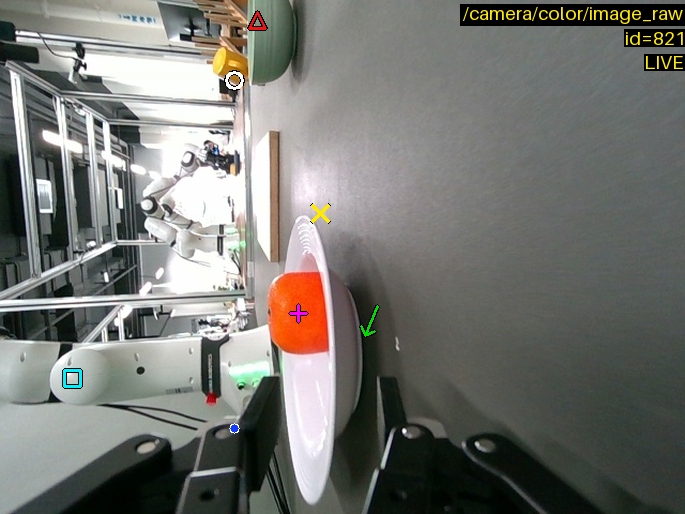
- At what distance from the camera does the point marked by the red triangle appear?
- Roughly 19.6in from the viewpoint.
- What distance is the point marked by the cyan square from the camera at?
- 28.4in, roughly.
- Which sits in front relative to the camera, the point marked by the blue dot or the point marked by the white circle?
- I'd say the point marked by the blue dot.
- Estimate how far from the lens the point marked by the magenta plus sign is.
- 11.6in, roughly.
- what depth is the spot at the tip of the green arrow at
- Maybe 11.7in.
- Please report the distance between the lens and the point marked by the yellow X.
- The point marked by the yellow X sits about 16.8in away.
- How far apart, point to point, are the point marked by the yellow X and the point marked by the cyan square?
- It comes to 23.7in.
